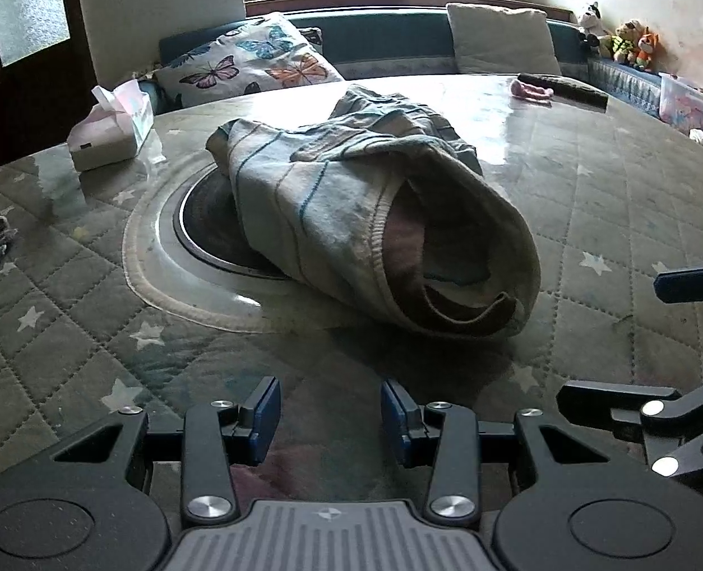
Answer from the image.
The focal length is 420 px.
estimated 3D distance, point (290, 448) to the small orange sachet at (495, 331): not found
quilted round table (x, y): (49, 341)
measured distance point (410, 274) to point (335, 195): 3.1 inches
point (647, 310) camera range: 8.3 inches
